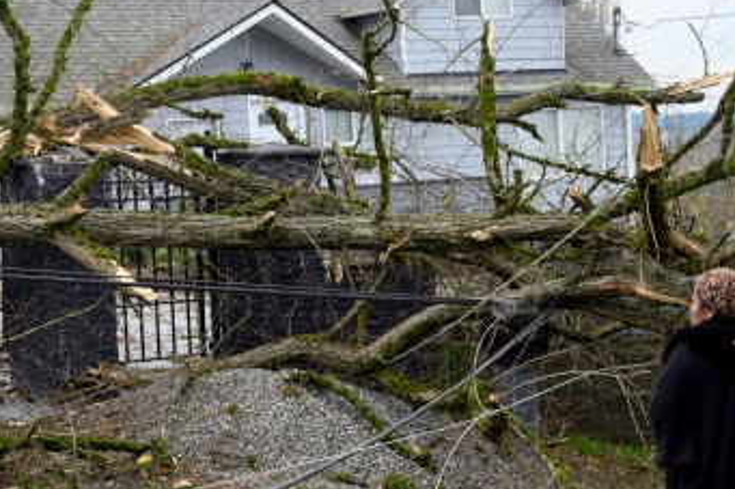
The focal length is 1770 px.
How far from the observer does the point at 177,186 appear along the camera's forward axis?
47.3ft

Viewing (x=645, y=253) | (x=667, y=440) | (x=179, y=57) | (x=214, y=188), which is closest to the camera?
(x=667, y=440)

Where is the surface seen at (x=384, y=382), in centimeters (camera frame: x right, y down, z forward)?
(13, 105, 1340)

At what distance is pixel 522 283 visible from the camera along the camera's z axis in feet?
41.0

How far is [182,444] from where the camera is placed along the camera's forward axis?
40.9 ft

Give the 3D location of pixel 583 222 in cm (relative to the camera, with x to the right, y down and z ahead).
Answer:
(143, -14, 1188)

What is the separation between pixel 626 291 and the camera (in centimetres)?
1203

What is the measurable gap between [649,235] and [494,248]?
4.60 ft

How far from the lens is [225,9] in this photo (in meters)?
30.9

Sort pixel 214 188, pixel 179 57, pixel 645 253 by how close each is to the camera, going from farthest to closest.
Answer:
pixel 179 57 > pixel 214 188 > pixel 645 253

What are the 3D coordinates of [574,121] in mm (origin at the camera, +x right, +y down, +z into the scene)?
(3755, -2232, 32506)

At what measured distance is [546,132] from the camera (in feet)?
107

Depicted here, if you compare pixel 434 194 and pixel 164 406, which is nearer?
pixel 164 406

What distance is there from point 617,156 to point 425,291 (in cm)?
2045

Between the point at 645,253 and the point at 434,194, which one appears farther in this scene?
the point at 434,194

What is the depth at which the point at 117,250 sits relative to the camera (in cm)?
1464

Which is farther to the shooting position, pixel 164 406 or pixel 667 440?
pixel 164 406

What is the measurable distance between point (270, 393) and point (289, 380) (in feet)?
0.87

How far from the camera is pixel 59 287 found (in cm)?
1437

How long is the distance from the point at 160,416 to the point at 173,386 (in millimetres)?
426

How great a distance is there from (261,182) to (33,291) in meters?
2.17

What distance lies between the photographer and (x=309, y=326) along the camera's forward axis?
14.9 metres

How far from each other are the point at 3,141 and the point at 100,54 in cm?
1522
